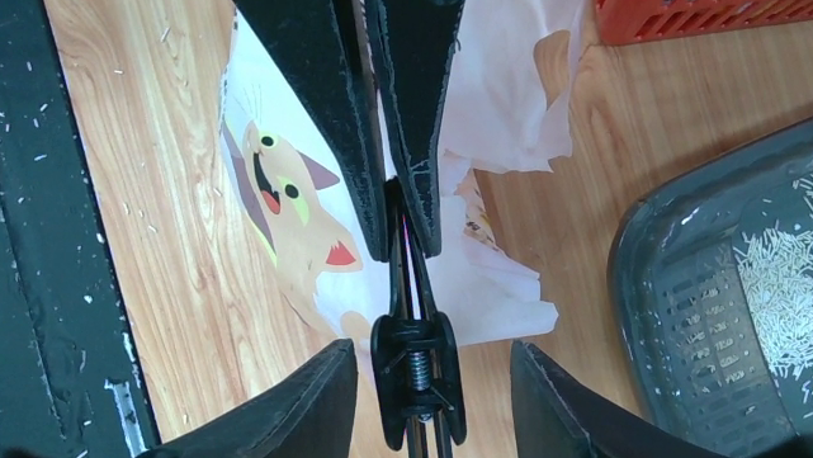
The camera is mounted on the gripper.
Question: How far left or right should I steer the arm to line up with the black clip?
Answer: Probably 1 millimetre to the right.

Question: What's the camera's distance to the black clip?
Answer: Around 138 millimetres.

